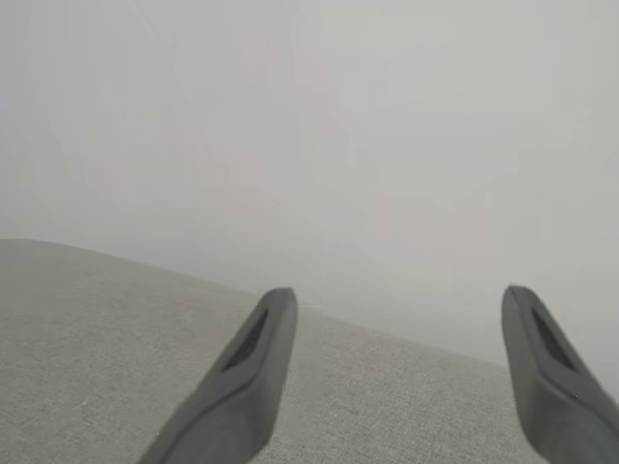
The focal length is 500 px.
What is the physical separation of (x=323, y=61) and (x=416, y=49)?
0.335 ft

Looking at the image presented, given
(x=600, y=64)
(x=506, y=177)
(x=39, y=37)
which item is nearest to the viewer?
(x=600, y=64)

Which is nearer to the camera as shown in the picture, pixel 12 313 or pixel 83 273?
pixel 12 313

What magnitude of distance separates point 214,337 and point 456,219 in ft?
0.868

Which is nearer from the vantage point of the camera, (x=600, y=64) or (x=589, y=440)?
(x=589, y=440)

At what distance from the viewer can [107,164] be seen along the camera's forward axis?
737 millimetres

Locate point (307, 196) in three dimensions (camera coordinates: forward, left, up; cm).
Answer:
(59.8, 0.1, 4.1)

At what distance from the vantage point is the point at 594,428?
68 mm

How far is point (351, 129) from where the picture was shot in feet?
1.776

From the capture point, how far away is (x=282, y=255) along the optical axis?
0.642 meters

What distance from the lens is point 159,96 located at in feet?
2.143

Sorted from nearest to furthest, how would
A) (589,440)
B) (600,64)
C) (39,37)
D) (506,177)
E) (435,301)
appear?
(589,440), (600,64), (506,177), (435,301), (39,37)

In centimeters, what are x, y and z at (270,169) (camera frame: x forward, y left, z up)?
(60.9, 4.4, 7.3)

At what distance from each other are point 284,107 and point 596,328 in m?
0.407

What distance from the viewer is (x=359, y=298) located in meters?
0.608

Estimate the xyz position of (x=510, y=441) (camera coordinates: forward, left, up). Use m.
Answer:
(0.307, -0.125, -0.131)

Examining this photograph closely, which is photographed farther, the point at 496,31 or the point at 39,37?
the point at 39,37

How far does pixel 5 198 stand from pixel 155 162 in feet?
1.090

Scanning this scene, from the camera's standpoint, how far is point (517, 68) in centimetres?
44.1

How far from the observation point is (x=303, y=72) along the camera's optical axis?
1.799 ft

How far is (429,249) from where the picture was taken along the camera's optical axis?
0.543m

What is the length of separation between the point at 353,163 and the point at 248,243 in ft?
0.608

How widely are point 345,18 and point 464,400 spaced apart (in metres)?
0.375
